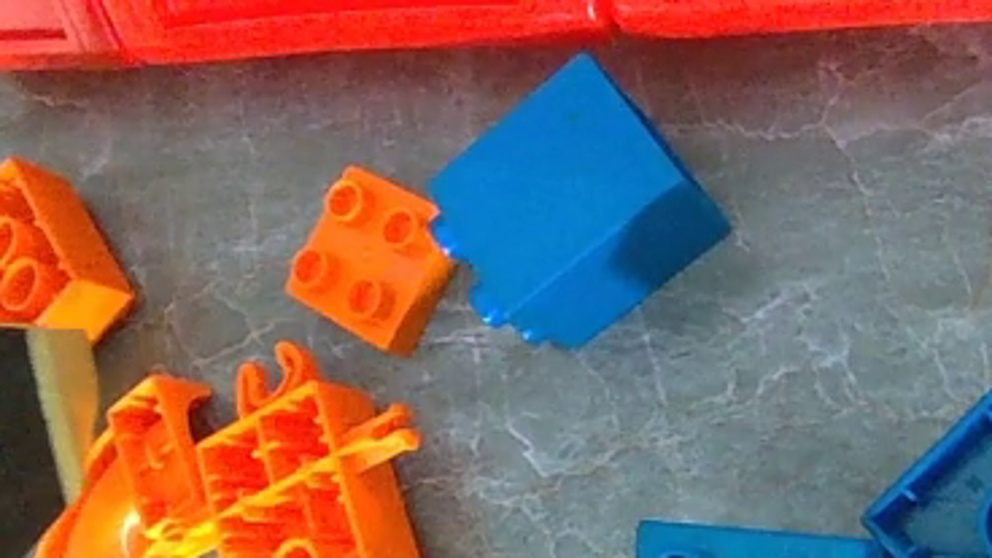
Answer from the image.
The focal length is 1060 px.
- If a robot sorting these two by position mixed up its rule and ordered them right-to-left instead of left-to-right, which comes first, the small orange brick at pixel (370, 268) or the blue brick at pixel (572, 214)? Return JSON.
- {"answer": "the blue brick"}
- In the camera image, which way should you move to go from the small orange brick at pixel (370, 268) toward the blue brick at pixel (572, 214), right or left? Return JSON.
- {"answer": "right"}
